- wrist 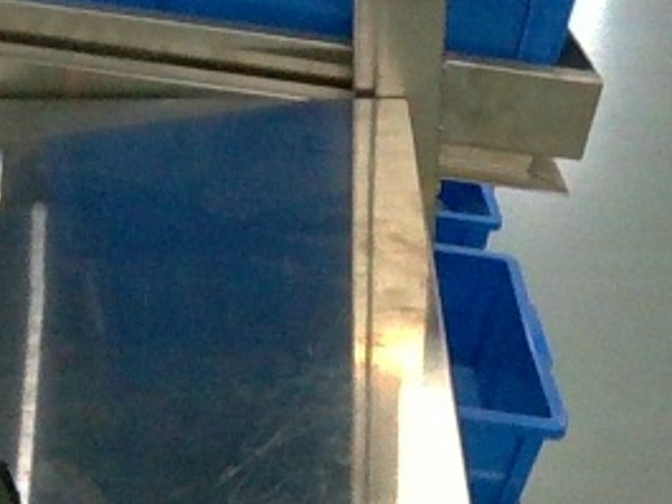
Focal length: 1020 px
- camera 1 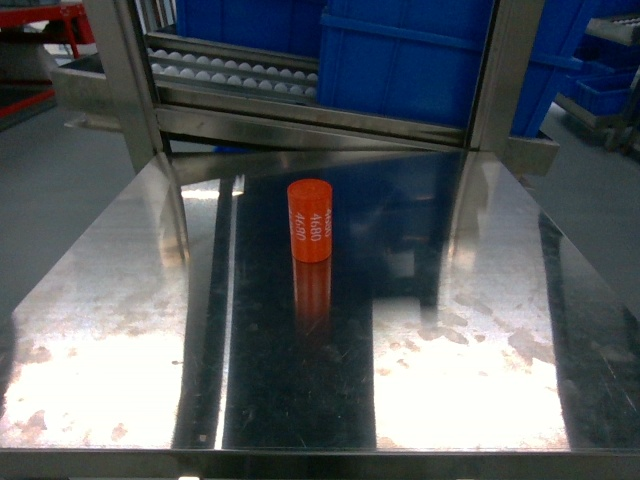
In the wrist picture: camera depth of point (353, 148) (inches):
26.9
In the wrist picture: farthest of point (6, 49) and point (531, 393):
point (531, 393)
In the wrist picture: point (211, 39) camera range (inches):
30.8
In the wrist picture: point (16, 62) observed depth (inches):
29.7
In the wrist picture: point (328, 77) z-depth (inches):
31.1
